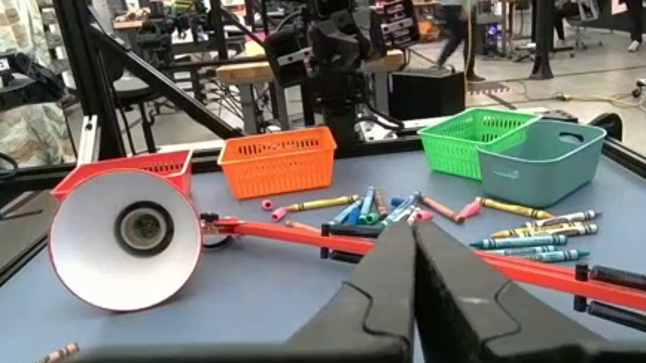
The surface at (404, 319) and the surface at (591, 217) differ in depth, and the closer of them is the surface at (404, 319).
Comparing the surface at (87, 344) with the surface at (328, 213), the object at greater depth is the surface at (328, 213).
In the real scene, the surface at (591, 217) and the surface at (627, 37) are separated by 532cm, point to point.
The vector from the surface at (90, 247) to the surface at (645, 180) has a length of 60cm.
Between the surface at (87, 344) and the surface at (404, 319), the distance is 39cm.
